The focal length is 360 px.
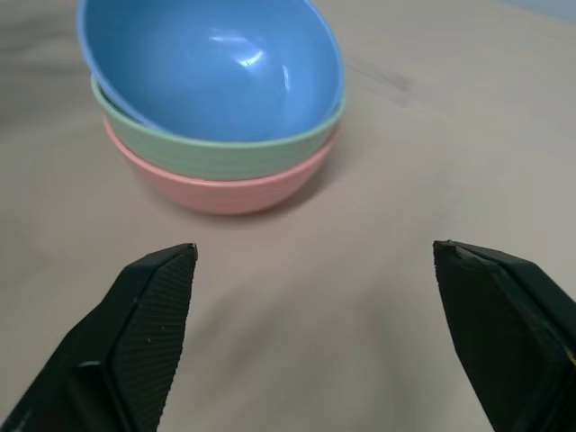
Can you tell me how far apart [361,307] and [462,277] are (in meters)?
0.11

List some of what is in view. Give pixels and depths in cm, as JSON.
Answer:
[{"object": "blue bowl", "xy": [211, 67], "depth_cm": 24.4}]

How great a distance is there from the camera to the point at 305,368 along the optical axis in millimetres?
169

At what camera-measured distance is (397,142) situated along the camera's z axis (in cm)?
29.0

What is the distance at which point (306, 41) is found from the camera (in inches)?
9.18

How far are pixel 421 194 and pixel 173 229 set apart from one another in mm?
171

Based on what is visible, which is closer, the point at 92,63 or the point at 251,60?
the point at 92,63

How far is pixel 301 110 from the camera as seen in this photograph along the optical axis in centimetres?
23.3

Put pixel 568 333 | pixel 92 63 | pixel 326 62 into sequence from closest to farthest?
1. pixel 568 333
2. pixel 92 63
3. pixel 326 62

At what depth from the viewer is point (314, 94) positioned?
0.751ft

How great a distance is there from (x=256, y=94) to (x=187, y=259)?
181 millimetres

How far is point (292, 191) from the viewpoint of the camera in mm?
209

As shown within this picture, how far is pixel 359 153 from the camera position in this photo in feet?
0.91

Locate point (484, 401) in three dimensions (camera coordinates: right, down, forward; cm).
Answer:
(4.2, 3.9, 7.4)

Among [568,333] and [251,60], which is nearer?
[568,333]

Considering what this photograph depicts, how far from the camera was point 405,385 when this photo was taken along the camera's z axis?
0.533ft

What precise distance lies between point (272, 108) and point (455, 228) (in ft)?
0.48

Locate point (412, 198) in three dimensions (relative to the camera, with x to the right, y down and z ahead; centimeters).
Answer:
(9.1, -1.2, 25.0)
